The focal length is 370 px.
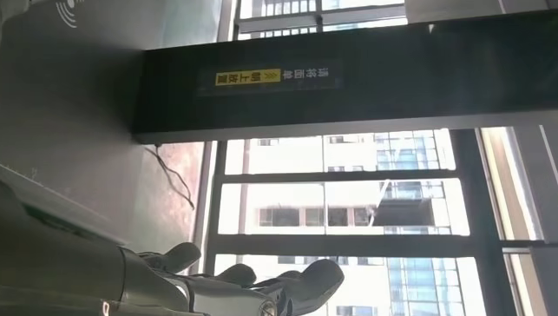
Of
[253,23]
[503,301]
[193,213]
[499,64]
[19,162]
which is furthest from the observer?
[253,23]

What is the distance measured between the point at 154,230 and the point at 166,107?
0.824 feet

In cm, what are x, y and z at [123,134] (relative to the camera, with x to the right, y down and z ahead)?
(-21.6, -3.3, 50.3)

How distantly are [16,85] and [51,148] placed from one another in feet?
0.230

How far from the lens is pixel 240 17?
4.322 metres

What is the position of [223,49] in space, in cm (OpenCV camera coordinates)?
(-8.3, -16.0, 55.5)

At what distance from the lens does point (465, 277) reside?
295.2 cm

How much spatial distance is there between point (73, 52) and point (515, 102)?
52.6cm

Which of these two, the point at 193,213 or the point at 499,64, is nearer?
the point at 499,64

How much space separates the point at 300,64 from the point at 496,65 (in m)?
0.248

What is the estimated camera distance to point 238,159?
3.880 metres

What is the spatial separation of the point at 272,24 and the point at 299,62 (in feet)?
12.767

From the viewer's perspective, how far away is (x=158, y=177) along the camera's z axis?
675mm

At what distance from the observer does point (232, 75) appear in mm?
535

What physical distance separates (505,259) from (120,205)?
3.131 m

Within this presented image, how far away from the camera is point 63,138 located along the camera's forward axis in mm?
375

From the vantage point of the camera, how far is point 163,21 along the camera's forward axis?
2.182 feet

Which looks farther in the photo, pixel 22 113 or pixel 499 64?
pixel 499 64

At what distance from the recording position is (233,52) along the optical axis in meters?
0.550

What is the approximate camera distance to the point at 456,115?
0.488 metres

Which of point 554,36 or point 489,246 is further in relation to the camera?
point 489,246

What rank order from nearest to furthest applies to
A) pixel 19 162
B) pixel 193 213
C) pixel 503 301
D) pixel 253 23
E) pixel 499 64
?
pixel 19 162, pixel 499 64, pixel 193 213, pixel 503 301, pixel 253 23

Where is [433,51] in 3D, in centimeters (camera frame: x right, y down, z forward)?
(20.1, -13.9, 52.0)
